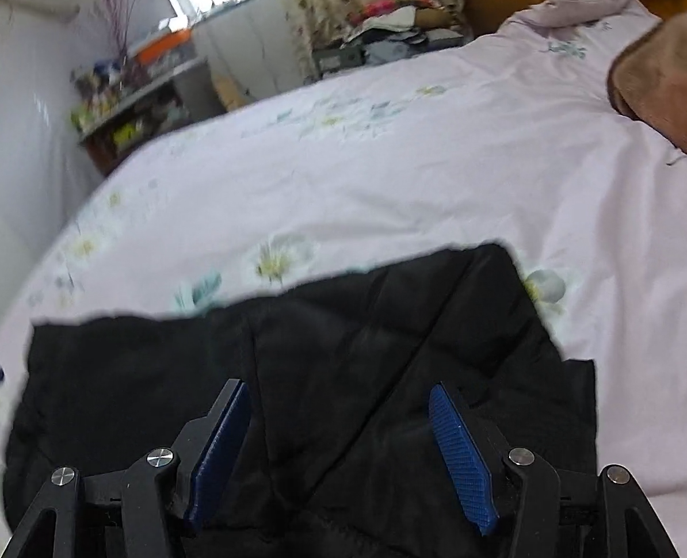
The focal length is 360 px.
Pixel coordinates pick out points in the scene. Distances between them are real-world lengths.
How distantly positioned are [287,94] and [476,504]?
1.111 meters

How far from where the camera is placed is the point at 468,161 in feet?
1.382

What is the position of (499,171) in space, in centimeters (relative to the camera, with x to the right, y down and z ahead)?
(18.9, -13.3, 38.9)

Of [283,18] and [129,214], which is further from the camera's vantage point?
[283,18]

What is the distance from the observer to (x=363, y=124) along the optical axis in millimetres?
617

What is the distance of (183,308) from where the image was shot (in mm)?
405

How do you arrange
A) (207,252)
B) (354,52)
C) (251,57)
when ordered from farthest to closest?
1. (251,57)
2. (354,52)
3. (207,252)

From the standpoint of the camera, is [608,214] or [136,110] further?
[136,110]

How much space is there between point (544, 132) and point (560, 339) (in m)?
0.349

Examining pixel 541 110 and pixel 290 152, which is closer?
pixel 541 110

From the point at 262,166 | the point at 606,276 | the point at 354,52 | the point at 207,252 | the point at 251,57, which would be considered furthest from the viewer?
the point at 251,57

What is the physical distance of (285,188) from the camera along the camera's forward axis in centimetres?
52.5

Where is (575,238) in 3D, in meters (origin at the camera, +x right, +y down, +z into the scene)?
(0.220, -0.041, 0.284)

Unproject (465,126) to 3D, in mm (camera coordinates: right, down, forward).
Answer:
(189, -237, 490)

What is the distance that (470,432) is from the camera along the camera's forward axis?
8.3 cm

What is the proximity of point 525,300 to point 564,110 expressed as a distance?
1.501 feet

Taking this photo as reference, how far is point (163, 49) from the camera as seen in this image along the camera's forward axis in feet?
4.337

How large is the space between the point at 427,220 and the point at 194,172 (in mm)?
563

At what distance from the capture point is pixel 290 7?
127.9 centimetres

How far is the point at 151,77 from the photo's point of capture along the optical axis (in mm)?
1428

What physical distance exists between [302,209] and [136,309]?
270 millimetres

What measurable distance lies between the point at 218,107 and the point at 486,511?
1910 mm

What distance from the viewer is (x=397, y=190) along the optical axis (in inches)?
16.73
